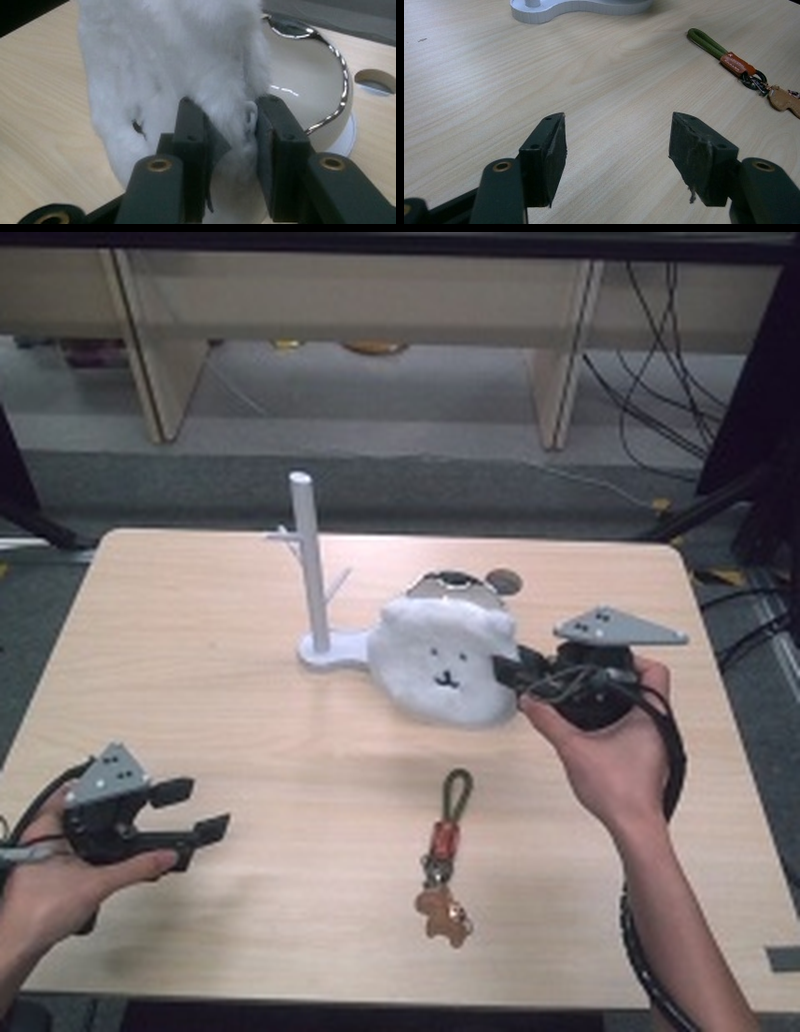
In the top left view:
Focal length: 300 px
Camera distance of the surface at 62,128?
The camera sees the surface at 62,128 at a depth of 13.9 inches.
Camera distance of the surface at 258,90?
The camera sees the surface at 258,90 at a depth of 3.9 inches.
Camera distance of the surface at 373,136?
The camera sees the surface at 373,136 at a depth of 12.1 inches.
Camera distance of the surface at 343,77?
The camera sees the surface at 343,77 at a depth of 9.0 inches.
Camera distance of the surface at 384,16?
The camera sees the surface at 384,16 at a depth of 60.9 inches.
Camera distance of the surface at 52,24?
The camera sees the surface at 52,24 at a depth of 20.3 inches.
